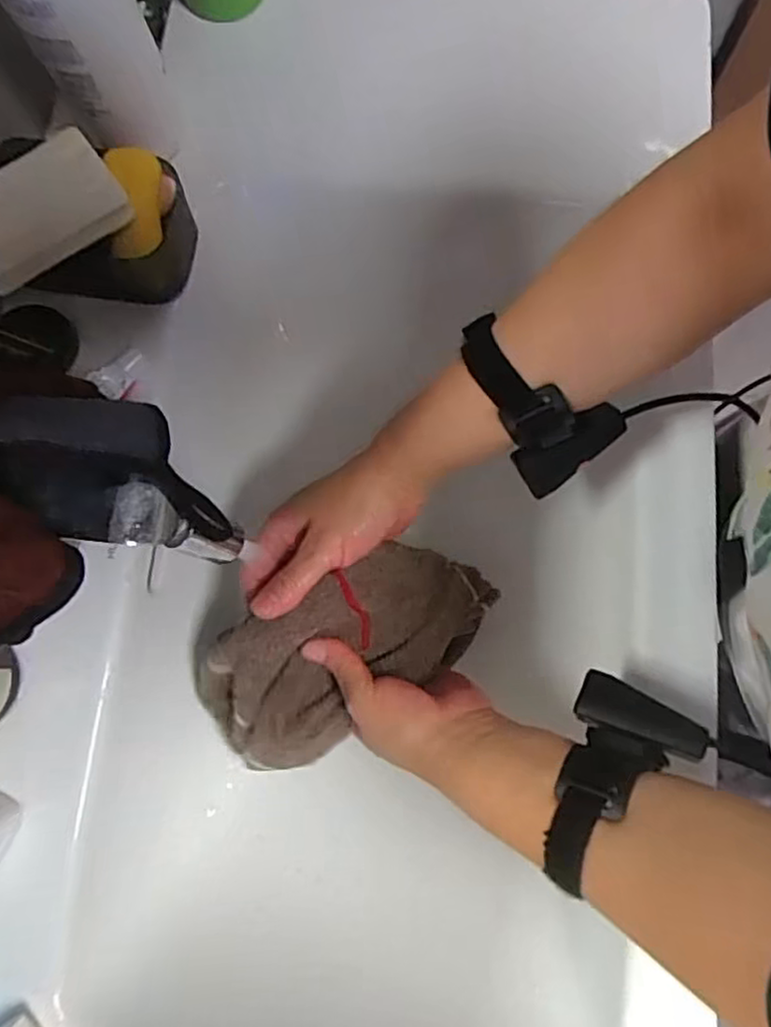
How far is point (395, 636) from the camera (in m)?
0.42
